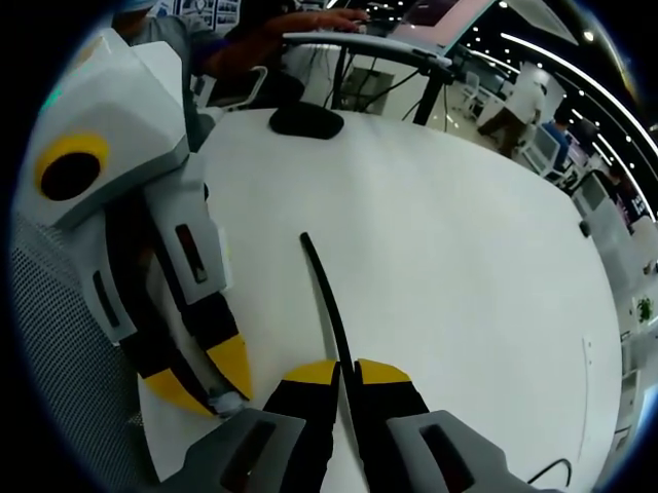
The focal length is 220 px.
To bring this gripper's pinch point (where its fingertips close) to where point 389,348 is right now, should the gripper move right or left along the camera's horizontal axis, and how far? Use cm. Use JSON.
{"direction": "right", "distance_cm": 3.2}

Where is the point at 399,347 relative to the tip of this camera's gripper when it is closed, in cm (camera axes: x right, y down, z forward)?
(4.0, 0.6, 1.9)

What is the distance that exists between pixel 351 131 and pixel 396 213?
163mm

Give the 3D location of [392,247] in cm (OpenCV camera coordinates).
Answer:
(4.7, -0.7, 18.8)

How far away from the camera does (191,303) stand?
80mm

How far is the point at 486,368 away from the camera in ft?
0.464

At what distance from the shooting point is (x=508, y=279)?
0.644 feet

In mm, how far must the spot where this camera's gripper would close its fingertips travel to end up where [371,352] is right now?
24

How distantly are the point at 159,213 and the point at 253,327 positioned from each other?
0.318 feet

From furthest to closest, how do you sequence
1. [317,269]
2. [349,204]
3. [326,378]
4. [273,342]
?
[349,204] → [317,269] → [273,342] → [326,378]

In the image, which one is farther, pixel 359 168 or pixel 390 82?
pixel 390 82

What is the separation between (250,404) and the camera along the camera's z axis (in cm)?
10.7

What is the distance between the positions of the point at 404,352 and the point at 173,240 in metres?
0.157

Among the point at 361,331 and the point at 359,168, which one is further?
the point at 359,168

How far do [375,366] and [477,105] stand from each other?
454.7 centimetres

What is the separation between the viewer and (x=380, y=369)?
0.295ft

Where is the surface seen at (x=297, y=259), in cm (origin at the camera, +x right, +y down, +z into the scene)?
(-3.2, 0.3, 16.7)

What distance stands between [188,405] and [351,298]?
13.3cm

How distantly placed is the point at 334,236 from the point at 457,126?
11.185ft

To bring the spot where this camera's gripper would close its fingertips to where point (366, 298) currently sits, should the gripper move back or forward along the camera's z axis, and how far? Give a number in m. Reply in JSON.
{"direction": "forward", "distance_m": 0.034}

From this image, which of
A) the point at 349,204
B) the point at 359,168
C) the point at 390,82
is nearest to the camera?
the point at 349,204

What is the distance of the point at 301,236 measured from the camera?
0.569ft

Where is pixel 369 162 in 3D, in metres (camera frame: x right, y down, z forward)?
(0.038, -0.114, 0.248)

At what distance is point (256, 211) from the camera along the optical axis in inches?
7.21

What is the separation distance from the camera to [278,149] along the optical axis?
23.5 cm

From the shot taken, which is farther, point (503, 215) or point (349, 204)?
point (503, 215)

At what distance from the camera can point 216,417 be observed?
0.096 metres
